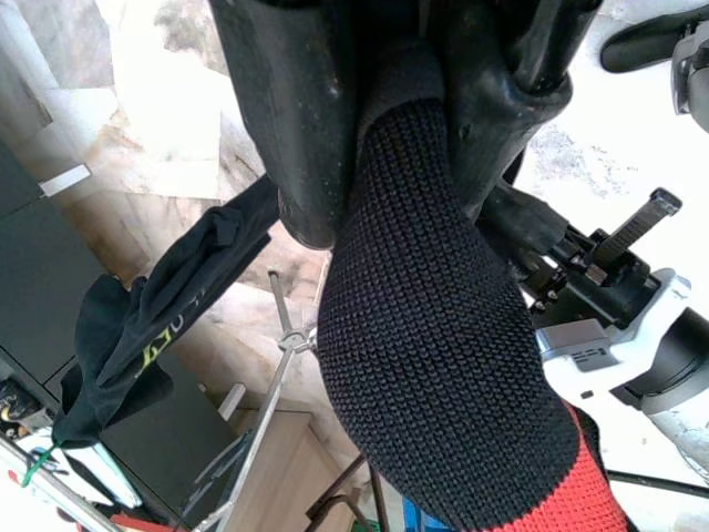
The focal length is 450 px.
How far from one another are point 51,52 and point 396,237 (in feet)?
3.978

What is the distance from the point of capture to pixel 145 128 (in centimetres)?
103.1

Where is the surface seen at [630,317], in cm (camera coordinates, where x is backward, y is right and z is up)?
(-19.7, 12.0, -2.6)

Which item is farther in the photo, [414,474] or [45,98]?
[45,98]

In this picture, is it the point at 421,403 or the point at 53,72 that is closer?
the point at 421,403

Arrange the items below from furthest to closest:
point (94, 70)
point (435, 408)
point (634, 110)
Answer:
point (94, 70), point (634, 110), point (435, 408)

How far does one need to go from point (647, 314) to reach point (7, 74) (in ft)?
4.345

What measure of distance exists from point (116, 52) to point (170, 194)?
13.23 inches

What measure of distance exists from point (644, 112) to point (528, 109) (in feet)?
2.591

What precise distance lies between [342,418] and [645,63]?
71.4cm

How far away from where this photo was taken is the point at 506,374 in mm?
59

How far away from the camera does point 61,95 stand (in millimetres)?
1032

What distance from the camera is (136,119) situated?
1022 mm

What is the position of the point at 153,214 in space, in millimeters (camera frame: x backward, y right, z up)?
(-1202, -545, 116)

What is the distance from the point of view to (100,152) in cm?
110.6

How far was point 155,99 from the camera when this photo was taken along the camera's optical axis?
982 mm

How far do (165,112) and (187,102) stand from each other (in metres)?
0.067

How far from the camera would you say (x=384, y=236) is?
0.193ft

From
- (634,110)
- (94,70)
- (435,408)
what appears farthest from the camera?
(94,70)

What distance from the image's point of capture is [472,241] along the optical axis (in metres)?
0.061

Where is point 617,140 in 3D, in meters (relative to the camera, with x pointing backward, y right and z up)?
(-0.734, 0.426, 0.192)

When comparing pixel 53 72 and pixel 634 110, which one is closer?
pixel 634 110

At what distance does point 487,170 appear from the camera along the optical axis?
6.8cm
